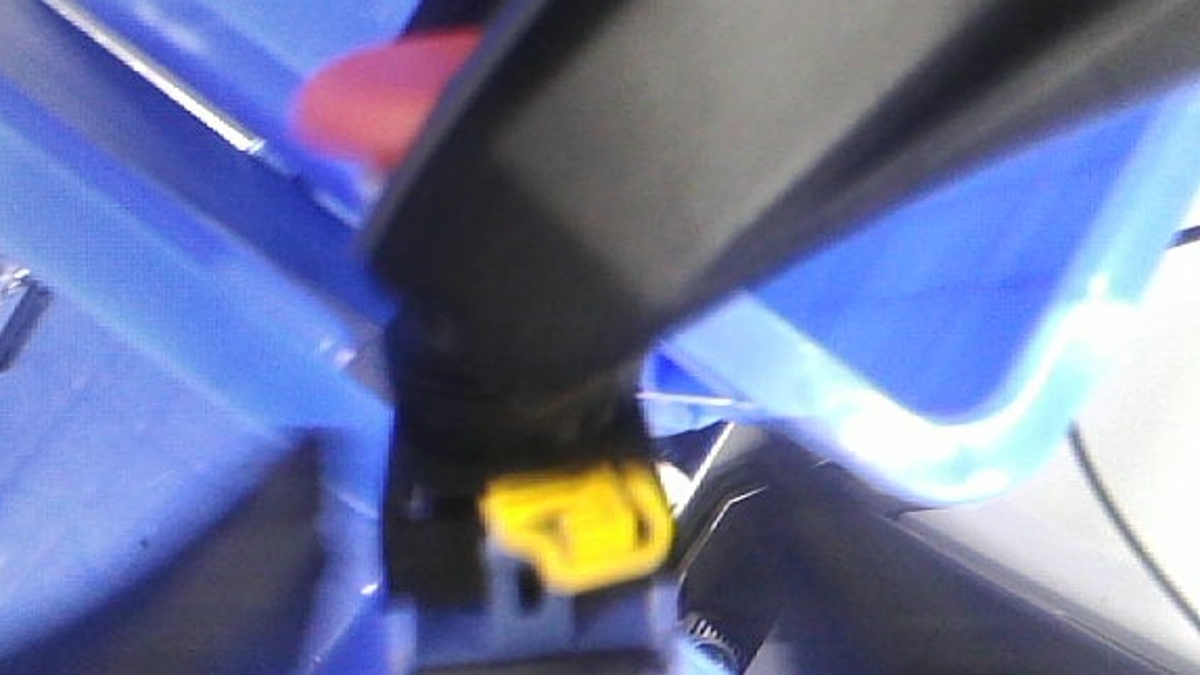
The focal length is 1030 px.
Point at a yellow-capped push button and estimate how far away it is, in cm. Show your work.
Location: (594, 525)
Edge pixels: (497, 539), (669, 519)
Apparent span = sqrt((669 - 497)^2 + (539 - 519)^2) = 173 px
Physical span ≈ 2.0 cm
Distance from the camera = focal length * physical span / apparent span = 1030 * 2.0 / 173 = 11.9 cm
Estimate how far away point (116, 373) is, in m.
0.291
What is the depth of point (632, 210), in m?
0.080
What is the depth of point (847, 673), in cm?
8.4
